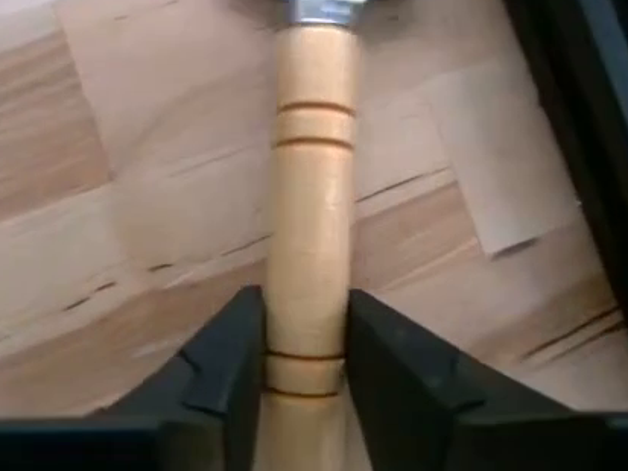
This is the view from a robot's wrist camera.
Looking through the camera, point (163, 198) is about 9.5 centimetres away.
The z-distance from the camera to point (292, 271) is 9.2 centimetres.
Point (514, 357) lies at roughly 10.9 centimetres from the camera.
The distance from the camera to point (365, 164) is 10.3 centimetres.
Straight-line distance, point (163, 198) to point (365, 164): 4.2 centimetres.
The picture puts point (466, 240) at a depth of 10.5 centimetres.
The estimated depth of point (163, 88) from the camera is 9.4 centimetres.
